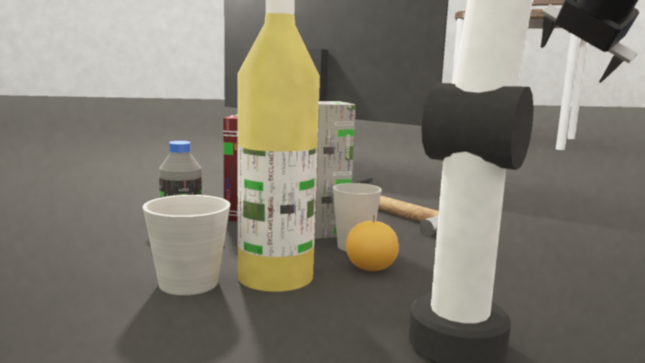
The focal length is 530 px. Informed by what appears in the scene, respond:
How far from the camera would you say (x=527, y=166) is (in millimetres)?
1439

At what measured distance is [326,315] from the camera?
0.525m

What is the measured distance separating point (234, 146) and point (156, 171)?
46.2 cm

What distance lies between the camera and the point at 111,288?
0.569 meters

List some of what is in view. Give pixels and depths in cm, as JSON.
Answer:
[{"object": "cup", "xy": [187, 241], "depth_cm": 53.7}, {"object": "bottle", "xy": [277, 156], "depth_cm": 54.5}]

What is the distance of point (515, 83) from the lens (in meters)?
0.417

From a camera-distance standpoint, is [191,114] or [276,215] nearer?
[276,215]

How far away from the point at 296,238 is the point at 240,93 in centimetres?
16.6

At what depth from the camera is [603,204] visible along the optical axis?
3.383ft

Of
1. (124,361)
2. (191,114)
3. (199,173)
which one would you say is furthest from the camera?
(191,114)

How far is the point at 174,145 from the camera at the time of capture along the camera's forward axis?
30.12 inches

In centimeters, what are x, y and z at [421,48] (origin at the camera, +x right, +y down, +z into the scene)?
(18.4, -24.7, 97.5)

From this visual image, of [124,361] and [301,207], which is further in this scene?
[301,207]

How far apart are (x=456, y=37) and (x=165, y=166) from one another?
1429 mm

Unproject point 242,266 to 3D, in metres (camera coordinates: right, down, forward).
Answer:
(-0.090, 0.096, 0.589)

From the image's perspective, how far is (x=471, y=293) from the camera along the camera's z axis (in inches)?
17.23

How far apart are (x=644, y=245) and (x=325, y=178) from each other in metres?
0.488

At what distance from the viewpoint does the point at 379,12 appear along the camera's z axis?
1.014 metres
